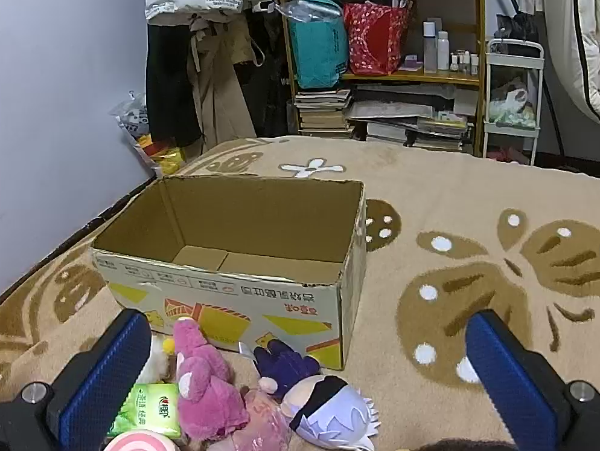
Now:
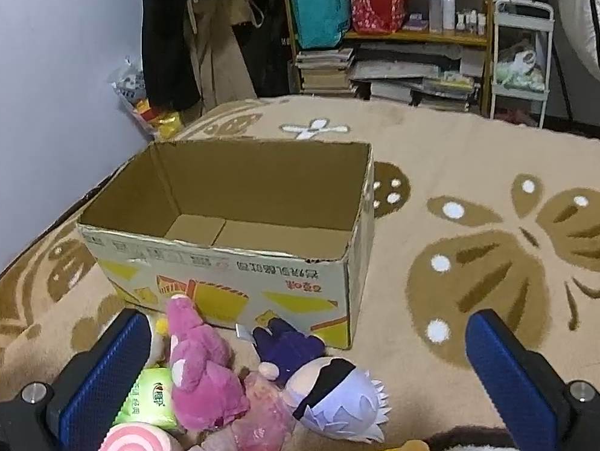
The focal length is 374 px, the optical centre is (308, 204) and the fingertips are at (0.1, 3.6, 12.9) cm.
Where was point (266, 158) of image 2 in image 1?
[266, 194]
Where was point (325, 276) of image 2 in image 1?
[320, 300]
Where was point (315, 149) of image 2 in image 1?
[313, 187]
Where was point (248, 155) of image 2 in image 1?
[250, 191]
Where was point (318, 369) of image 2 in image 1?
[313, 384]
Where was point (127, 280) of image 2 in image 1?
[135, 303]
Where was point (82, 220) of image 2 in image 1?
[96, 244]
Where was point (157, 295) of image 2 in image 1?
[164, 318]
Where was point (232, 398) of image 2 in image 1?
[233, 410]
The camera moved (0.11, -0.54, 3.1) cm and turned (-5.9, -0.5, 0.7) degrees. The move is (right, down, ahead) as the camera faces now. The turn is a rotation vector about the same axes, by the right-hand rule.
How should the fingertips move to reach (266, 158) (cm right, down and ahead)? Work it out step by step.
In image 1: (266, 194)
Lens distortion: small
Without the rotation = (266, 194) rotated by (5.9, 0.5, -0.7) degrees = (269, 156)
Parallax in x = 269 - 266 = 3 px, too small to triangulate
Depth by eye: about 36.7 cm
Right of the camera = (x - centre x) * depth / focal length = (266 - 308) * 36.7 / 374 = -4.1 cm
Down from the camera = (y - centre y) * depth / focal length = (158 - 204) * 36.7 / 374 = -4.5 cm
From the fingertips = (right, down, depth) - fingertips = (-4.1, -4.5, 36.7) - (0.1, 3.6, 12.9) = (-4.2, -8.1, 23.8) cm
Between the fingers? no
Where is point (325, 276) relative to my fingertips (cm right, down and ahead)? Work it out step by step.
In image 1: (320, 300)
Lens distortion: small
Without the rotation = (320, 300) rotated by (5.9, 0.5, -0.7) degrees = (324, 260)
Parallax in y = 260 - 276 = -16 px
Pixels from centre = 260 - 204 = 56 px
Depth = (focal length * move down - pixels from centre * move ahead) / parallax = (374 * (-0.54) - 56 * 3.1) / (-16) = (-201.96 - 173.6) / (-16) = -375.56 / (-16) = 23.5 cm
Right of the camera = (x - centre x) * depth / focal length = (325 - 308) * 23.5 / 374 = 1.1 cm
Down from the camera = (y - centre y) * depth / focal length = (276 - 204) * 23.5 / 374 = 4.5 cm
From the fingertips = (right, down, depth) - fingertips = (1.1, 4.5, 23.5) - (0.1, 3.6, 12.9) = (1.0, 0.9, 10.6) cm
Between the fingers? no
